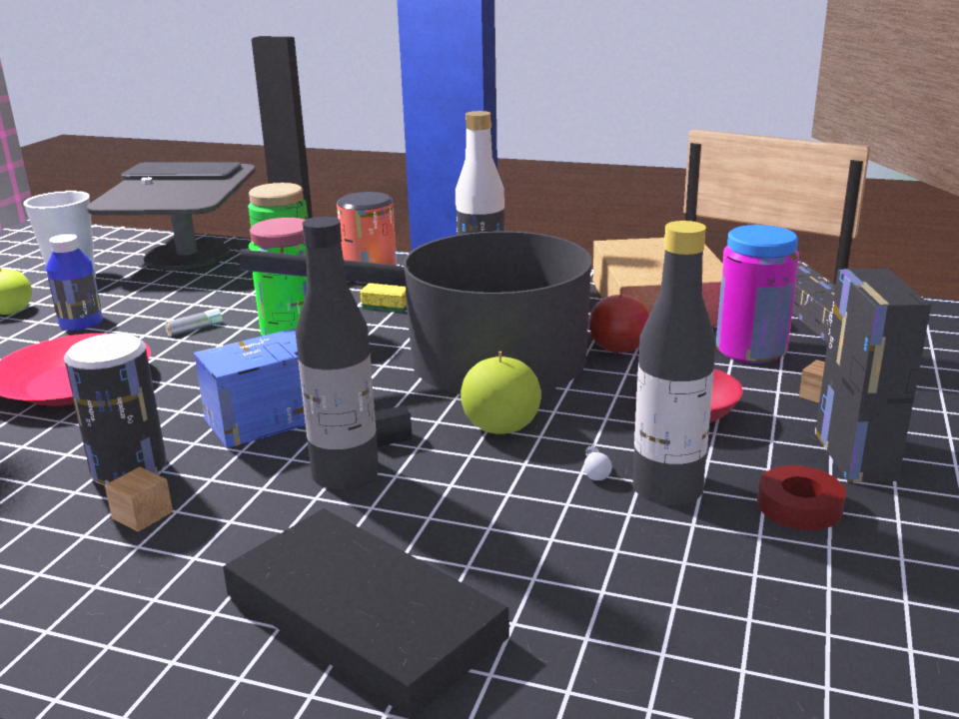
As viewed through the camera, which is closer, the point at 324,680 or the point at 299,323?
the point at 324,680

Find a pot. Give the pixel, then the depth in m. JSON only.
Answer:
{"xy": [480, 318], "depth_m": 0.949}

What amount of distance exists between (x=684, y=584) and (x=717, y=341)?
419mm

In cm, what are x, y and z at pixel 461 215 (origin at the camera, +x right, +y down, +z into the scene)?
(-2.3, -17.8, 119.3)

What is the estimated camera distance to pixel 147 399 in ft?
2.737

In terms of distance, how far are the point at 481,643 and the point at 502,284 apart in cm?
57.4

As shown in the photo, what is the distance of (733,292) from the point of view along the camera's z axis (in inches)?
40.20

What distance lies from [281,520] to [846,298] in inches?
20.06

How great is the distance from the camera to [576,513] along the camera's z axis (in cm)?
79.5

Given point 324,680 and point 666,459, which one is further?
point 666,459

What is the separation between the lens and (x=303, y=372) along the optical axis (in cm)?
80.3

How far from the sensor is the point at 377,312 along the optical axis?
1206 millimetres

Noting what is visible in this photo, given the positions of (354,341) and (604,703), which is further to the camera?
(354,341)

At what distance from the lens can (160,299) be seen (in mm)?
1266

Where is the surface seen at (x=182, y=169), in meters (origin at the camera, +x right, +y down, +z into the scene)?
(-0.438, -0.280, 1.423)

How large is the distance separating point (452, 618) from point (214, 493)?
0.293 meters

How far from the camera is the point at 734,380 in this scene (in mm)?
941

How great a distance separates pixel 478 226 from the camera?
118.7 centimetres

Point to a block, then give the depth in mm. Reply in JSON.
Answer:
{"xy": [393, 425], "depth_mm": 899}
